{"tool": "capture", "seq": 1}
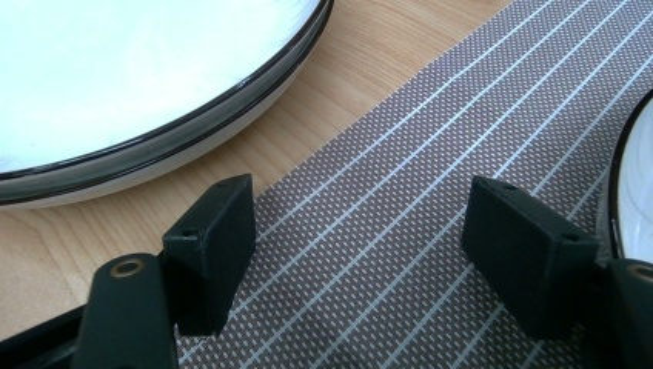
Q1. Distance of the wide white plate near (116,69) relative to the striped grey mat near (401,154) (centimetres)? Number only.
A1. 11.6

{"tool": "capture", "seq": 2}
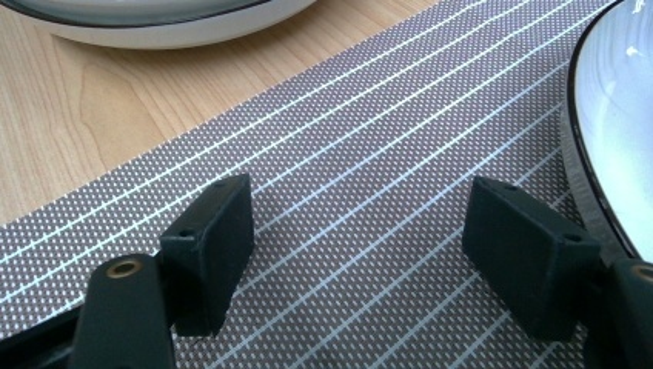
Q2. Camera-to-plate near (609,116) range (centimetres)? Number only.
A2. 11.6

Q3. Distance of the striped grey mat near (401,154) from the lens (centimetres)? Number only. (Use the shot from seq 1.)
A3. 12.1

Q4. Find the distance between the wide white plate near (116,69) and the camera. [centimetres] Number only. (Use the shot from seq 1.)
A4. 13.2

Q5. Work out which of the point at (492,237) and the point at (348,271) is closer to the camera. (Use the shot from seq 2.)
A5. point at (492,237)

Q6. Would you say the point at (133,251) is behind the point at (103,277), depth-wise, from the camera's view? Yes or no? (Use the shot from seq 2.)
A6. Yes.

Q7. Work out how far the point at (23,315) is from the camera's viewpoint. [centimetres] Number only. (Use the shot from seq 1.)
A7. 9.5

